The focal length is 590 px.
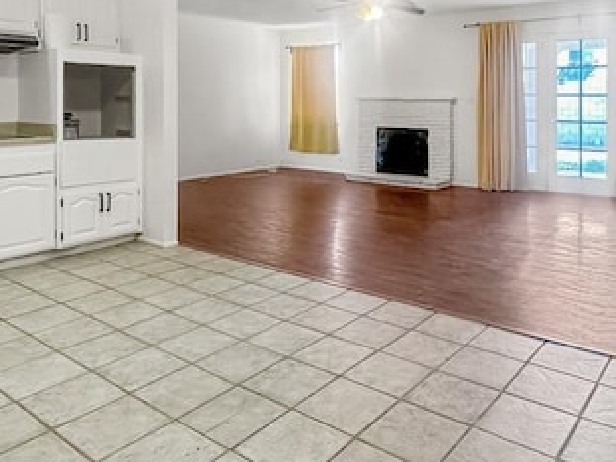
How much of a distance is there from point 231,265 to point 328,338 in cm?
153

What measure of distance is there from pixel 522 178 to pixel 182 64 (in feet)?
16.5

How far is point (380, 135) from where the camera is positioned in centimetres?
868

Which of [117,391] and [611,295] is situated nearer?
[117,391]

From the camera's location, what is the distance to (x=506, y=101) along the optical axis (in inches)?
288

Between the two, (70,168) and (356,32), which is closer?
(70,168)

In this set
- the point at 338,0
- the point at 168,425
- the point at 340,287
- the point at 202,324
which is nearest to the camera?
the point at 168,425

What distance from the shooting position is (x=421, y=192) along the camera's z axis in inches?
302

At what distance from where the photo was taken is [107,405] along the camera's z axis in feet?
8.02

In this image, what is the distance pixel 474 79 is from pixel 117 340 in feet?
20.5

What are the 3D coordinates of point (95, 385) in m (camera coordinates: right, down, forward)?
(-0.88, 0.64, 2.60)

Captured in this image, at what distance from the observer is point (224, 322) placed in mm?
3281

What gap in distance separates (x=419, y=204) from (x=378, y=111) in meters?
2.35

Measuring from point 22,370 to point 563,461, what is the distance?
7.38ft

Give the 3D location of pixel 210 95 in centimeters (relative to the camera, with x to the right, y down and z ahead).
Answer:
(-148, -209, 895)

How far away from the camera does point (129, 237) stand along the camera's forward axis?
5.11m

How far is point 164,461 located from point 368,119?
23.6 ft

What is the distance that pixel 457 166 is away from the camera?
26.7 ft

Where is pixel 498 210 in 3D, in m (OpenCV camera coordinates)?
(2.08, -0.24, 6.31)

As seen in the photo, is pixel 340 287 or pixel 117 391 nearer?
pixel 117 391

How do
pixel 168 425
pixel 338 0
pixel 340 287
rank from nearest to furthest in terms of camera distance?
pixel 168 425 < pixel 340 287 < pixel 338 0

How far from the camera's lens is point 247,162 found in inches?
385

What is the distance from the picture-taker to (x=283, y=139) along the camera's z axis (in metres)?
10.2
